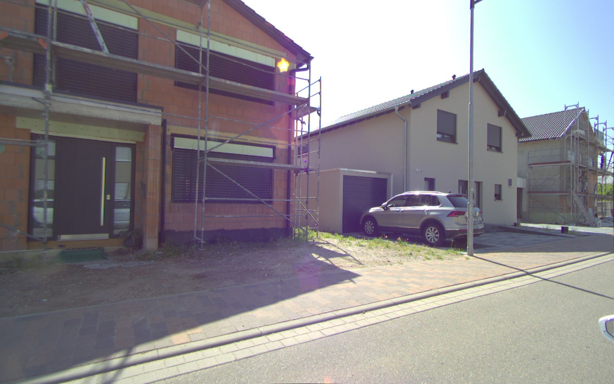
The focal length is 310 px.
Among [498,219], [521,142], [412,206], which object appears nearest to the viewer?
[412,206]

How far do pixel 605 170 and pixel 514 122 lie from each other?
17144mm

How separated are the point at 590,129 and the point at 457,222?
78.3 ft

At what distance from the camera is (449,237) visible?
11123mm

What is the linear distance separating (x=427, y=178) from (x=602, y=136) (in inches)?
906

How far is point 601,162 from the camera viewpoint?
29118 millimetres

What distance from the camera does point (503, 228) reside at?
14.8 meters

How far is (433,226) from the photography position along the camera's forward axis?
974 centimetres

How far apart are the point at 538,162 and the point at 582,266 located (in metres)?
19.5

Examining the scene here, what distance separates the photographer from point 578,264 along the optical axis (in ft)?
23.4

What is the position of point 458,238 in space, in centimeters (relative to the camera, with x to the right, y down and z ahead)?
(504, 142, 1060)

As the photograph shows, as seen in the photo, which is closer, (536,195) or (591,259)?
(591,259)

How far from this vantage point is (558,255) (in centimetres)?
801

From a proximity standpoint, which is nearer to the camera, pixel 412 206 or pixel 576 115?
pixel 412 206

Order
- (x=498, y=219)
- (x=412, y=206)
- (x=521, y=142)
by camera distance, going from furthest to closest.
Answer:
(x=521, y=142)
(x=498, y=219)
(x=412, y=206)

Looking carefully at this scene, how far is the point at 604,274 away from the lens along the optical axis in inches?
252

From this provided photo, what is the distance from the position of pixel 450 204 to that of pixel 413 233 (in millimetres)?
1417

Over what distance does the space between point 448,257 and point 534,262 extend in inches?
73.4

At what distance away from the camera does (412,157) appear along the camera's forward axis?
541 inches

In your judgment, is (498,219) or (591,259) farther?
(498,219)

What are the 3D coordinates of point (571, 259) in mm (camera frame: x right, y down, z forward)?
(6480, 1547, 7784)

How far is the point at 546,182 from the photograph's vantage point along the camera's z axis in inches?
895

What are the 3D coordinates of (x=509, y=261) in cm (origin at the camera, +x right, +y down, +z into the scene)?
(461, 149, 725)
